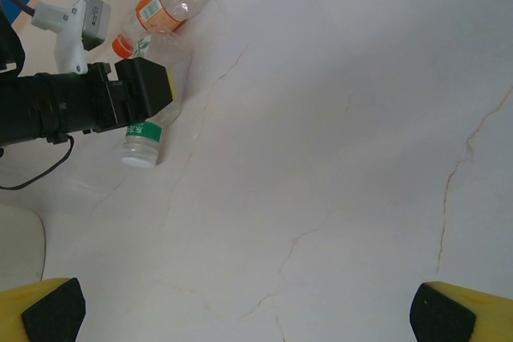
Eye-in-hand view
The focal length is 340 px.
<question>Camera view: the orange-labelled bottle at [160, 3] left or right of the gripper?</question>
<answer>left</answer>
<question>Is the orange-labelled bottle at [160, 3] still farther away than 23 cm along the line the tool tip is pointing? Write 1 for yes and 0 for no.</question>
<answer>1</answer>
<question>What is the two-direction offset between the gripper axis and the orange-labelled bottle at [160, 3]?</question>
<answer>left: 10.8 cm, then up: 7.7 cm</answer>
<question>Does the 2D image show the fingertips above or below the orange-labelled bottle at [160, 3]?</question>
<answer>below</answer>
